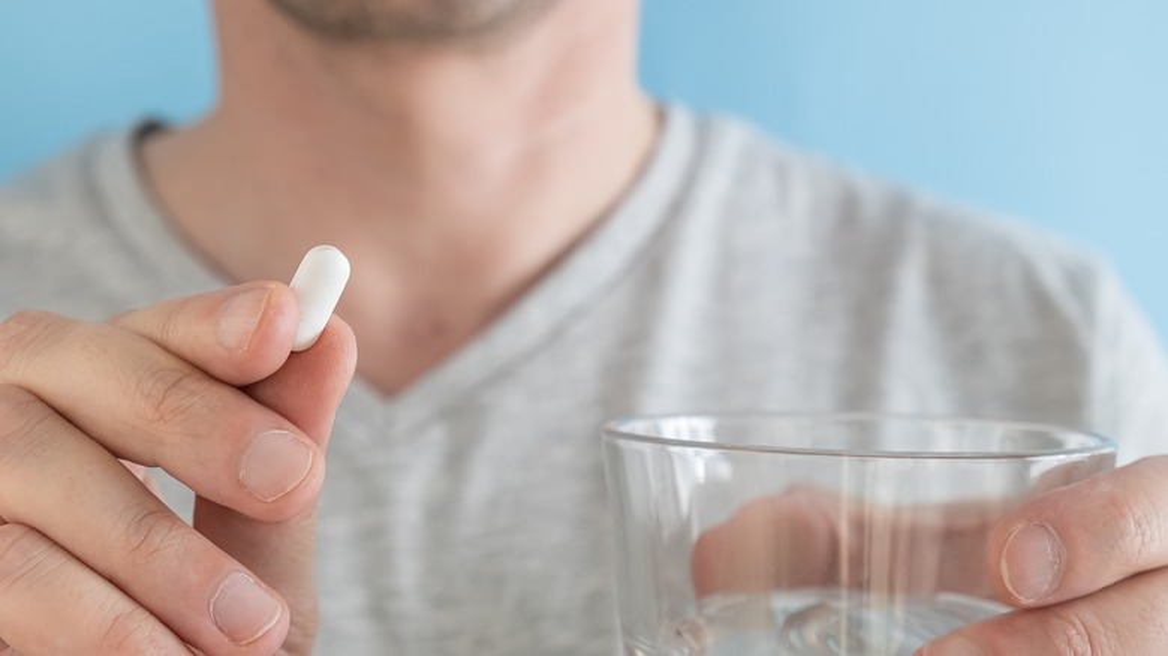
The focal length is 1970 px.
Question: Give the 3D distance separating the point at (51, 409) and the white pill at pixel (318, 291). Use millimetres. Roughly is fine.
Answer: Roughly 69 millimeters in a straight line.

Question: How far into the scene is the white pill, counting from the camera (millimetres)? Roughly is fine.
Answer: 325 millimeters, roughly.

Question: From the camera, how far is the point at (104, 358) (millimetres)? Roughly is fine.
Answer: 352 millimeters or so.

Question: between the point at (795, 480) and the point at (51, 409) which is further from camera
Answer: The point at (51, 409) is more distant.

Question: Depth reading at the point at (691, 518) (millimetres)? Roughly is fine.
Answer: I'd say 328 millimeters.

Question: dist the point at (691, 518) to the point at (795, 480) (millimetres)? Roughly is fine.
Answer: The distance is about 24 millimeters.

